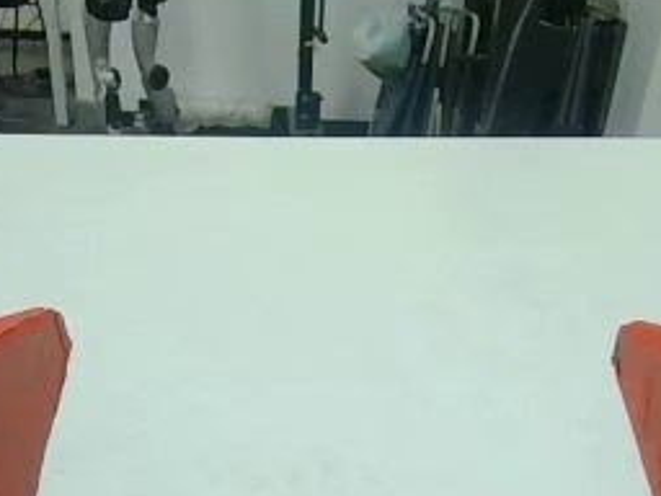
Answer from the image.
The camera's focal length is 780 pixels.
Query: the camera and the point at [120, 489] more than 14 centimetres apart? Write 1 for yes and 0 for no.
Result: 1
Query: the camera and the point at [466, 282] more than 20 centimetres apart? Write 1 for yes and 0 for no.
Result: 1
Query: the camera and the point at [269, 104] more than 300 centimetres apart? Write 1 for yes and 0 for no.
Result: 1
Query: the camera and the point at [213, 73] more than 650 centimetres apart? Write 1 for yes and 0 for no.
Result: 0
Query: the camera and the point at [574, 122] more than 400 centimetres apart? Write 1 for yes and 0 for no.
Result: 0
